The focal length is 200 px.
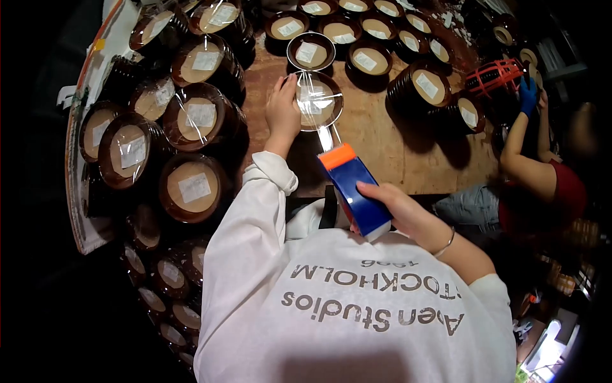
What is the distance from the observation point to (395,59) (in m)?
0.561

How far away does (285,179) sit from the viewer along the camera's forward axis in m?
0.325

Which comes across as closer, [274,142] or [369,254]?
[369,254]

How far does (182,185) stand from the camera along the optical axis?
13.98 inches

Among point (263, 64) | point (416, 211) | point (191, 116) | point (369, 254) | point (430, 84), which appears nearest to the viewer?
point (416, 211)

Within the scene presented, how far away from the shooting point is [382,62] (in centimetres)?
51.7

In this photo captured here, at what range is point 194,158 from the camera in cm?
34.0

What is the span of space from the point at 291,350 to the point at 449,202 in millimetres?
761

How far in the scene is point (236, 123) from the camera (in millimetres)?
424

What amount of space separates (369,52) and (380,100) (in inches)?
6.91

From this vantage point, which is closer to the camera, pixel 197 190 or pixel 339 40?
pixel 197 190

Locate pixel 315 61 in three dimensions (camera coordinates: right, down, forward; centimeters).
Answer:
(-0.1, -40.8, 51.0)

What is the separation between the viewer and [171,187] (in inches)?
13.15

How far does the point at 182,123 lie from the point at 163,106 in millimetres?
102

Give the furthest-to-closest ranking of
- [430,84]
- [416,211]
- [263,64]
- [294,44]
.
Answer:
[263,64] > [294,44] > [430,84] > [416,211]

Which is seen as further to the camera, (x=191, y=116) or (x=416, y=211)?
(x=191, y=116)

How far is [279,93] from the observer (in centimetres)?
35.4

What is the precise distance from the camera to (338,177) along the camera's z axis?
0.966ft

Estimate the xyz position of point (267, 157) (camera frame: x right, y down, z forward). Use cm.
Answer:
(-8.0, -5.9, 31.4)

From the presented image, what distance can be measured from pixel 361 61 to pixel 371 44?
0.072 m

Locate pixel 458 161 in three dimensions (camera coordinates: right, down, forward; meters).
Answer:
(0.582, -0.130, 0.639)

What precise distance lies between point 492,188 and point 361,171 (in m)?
0.611

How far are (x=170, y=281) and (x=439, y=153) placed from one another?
39.44 inches
